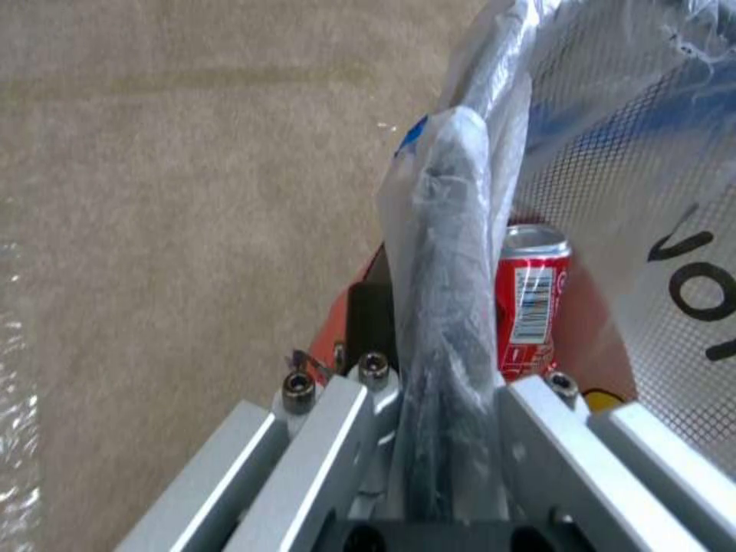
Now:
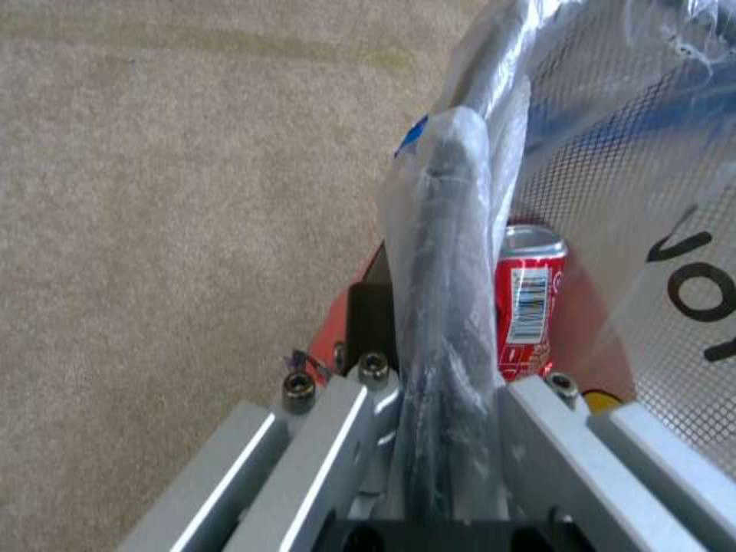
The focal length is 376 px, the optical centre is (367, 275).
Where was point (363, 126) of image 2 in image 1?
[337, 131]
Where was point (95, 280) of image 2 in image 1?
[137, 281]
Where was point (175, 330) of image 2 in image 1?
[206, 310]
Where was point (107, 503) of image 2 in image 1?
[173, 440]
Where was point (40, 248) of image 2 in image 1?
[90, 263]
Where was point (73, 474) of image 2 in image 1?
[144, 423]
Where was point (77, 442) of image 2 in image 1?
[143, 401]
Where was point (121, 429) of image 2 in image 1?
[175, 387]
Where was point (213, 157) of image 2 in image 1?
[217, 173]
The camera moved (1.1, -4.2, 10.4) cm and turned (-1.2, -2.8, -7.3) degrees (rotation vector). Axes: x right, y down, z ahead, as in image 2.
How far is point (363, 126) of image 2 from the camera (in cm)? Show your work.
In image 1: (337, 131)
Lens distortion: small, but non-square pixels can throw off triangulation
Depth ≈ 56.0 cm
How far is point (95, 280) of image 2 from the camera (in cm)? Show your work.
In image 1: (137, 281)
Lens distortion: small
Without the rotation = (137, 281) rotated by (1.2, 2.8, 7.3) degrees = (163, 246)
Shift in x = 163 - 95 = 68 px
Pixels from centre = 163 - 367 = -204 px
Depth = (focal length · move right - pixels from centre · move ahead) / shift = (376 · 1.1 - (-204) · 10.4) / 68 = (413.6 - (-2121.6)) / 68 = 2535.2 / 68 = 37.3 cm
